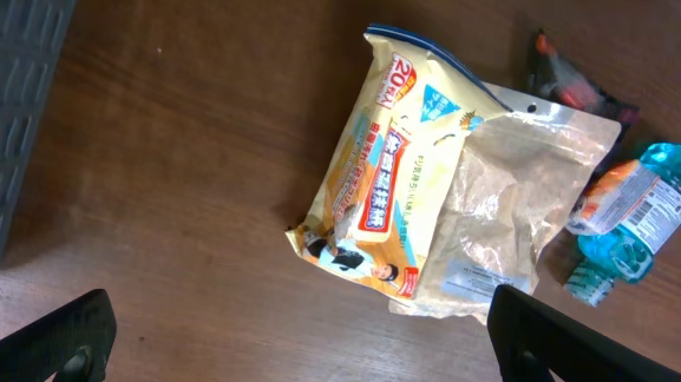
Which side of the orange-and-yellow packet at pixel (362, 237), right or left in the camera view, faces away from the blue bottle at pixel (624, 221)?
(A) left (B) right

A

Suppose a half-photo thumbnail must exclude the blue bottle at pixel (624, 221). Which half, right or left, should it show?
(A) left (B) right

A

